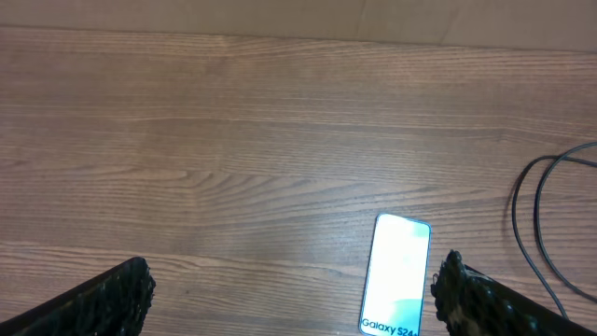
forward distance from the gripper tips along the gripper's axis to the phone = 22.0 cm
the phone offset left or right of the gripper = right 12.7 cm
the phone vertical alignment error from the gripper axis, hand camera = down 24.3 cm
